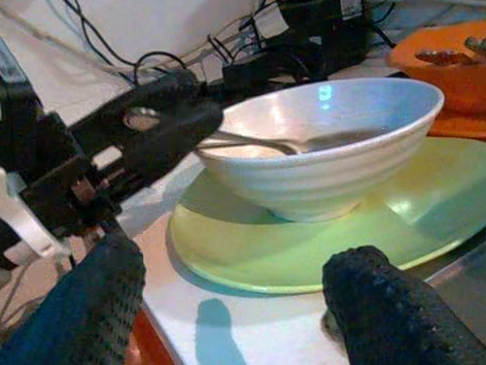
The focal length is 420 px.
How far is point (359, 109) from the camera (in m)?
0.296
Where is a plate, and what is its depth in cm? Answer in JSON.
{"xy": [452, 188], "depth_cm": 25.5}
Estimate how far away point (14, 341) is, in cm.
6.7
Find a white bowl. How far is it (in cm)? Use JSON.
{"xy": [375, 121], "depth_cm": 28.4}
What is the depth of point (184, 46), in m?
0.746
